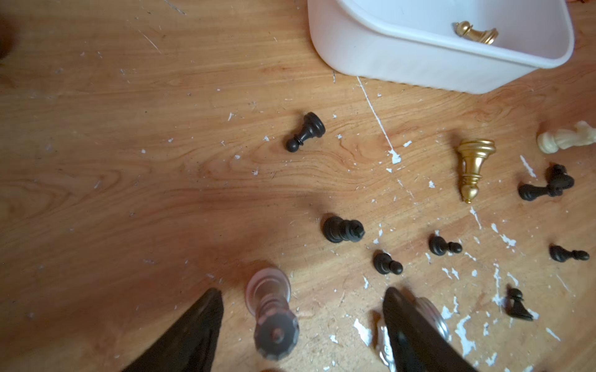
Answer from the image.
Measure the sideways offset of the small gold pawn near (475, 150) from the jaws. No need to be exact.
right by 0.16 meters
Should the arm shift up or down, in the image from its camera, to be aimed at the black pawn near (313, 128)?
up
How far should the hand move laterally to line up with the black pawn near (313, 128)? No need to be exact.
right by 0.01 meters
Homework: in the wrist camera image, how far above or below the gripper axis is the small gold pawn near (475, 150)? No need to be exact.
up by 0.02 meters
